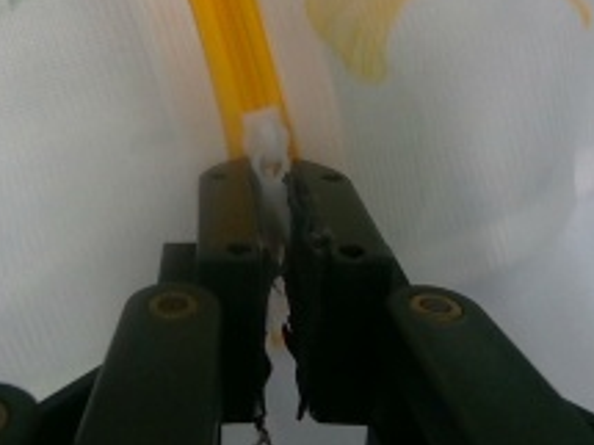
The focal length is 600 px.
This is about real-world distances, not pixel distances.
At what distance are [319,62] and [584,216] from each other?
0.247 feet

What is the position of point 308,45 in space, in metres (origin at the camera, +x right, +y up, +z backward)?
(0.002, 0.037, -0.127)

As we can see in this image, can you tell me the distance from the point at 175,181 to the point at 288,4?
0.043 metres

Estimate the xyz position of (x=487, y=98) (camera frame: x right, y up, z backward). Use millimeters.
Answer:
(44, 29, -146)

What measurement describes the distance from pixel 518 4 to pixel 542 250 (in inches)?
2.30

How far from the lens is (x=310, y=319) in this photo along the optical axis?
0.081 m

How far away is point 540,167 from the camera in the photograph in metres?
0.151

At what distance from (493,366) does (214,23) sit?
0.080 metres

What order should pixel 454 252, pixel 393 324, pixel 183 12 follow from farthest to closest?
pixel 454 252 → pixel 183 12 → pixel 393 324

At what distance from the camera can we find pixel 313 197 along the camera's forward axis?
92 mm

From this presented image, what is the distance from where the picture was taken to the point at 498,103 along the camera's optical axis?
5.79 inches

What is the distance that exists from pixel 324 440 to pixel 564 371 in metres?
0.064

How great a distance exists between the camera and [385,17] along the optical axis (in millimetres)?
138

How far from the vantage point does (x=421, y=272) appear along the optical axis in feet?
0.479

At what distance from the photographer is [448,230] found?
0.483 ft

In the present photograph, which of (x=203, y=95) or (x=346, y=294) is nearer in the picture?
(x=346, y=294)

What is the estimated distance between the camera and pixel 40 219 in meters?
0.124

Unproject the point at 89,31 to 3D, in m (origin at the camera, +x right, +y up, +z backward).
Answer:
(-0.044, 0.041, -0.122)

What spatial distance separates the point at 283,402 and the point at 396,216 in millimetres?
49

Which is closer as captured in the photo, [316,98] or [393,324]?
[393,324]

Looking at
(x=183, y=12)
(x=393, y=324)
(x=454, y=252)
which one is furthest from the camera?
(x=454, y=252)

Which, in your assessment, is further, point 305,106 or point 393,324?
point 305,106

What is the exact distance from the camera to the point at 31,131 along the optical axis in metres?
0.121
